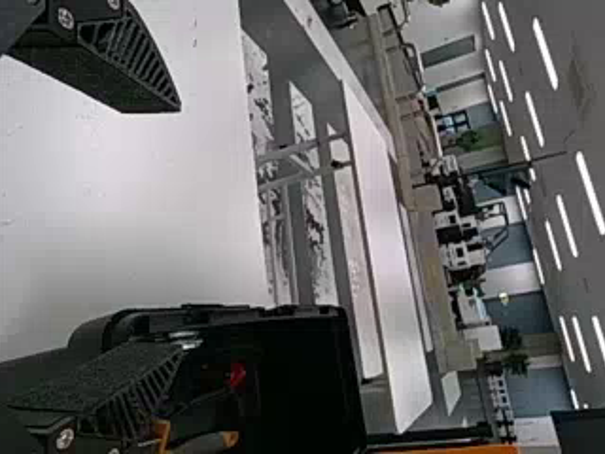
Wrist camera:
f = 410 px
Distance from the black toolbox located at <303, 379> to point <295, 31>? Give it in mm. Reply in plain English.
The vector from point <295, 31> to the black toolbox located at <303, 379> has a length of 3410 mm.
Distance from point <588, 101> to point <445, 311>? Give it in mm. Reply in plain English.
The vector from point <445, 311> to point <588, 101> has a length of 3554 mm.
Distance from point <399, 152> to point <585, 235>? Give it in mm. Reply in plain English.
The vector from point <585, 235> to point <399, 152> has a length of 3178 mm.
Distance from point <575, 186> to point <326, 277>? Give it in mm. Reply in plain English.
The vector from point <326, 277> to point <575, 186> has a length of 5158 mm.
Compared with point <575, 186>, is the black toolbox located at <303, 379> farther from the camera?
No.
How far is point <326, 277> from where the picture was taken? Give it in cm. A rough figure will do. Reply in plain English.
Point <326, 277> lies at roughly 286 cm from the camera.
